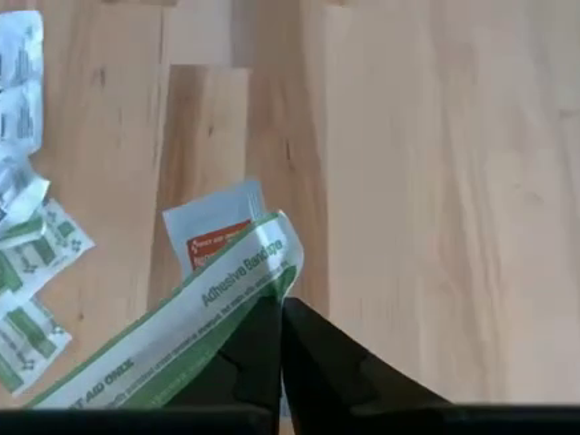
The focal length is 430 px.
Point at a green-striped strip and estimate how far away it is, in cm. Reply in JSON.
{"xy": [20, 319], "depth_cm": 19.8}
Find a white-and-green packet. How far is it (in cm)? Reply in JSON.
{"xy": [160, 353], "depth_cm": 10.8}
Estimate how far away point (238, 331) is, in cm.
8.4
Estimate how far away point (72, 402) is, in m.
0.104
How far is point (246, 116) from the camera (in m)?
0.234
